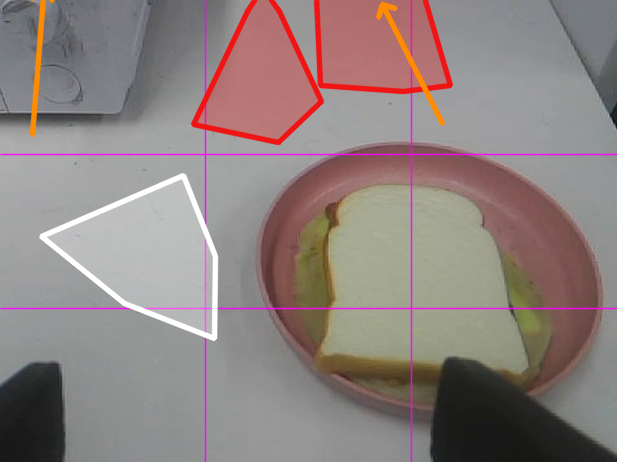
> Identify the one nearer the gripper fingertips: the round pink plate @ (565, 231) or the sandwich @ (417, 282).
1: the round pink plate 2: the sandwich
2
